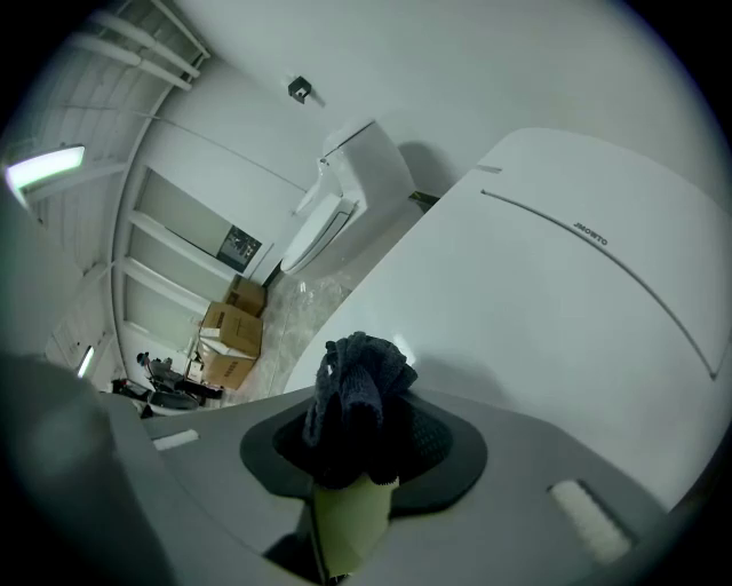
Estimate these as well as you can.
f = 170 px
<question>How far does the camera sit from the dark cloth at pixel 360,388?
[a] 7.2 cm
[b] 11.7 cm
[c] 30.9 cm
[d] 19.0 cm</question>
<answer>a</answer>
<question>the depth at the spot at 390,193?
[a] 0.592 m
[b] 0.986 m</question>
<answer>a</answer>
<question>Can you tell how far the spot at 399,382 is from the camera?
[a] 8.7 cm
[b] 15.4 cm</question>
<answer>a</answer>
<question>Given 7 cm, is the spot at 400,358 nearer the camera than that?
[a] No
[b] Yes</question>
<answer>a</answer>
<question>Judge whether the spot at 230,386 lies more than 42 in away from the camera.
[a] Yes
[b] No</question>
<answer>a</answer>
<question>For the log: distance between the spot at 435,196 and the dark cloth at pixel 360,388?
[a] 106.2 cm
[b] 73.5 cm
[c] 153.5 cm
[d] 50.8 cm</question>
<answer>a</answer>
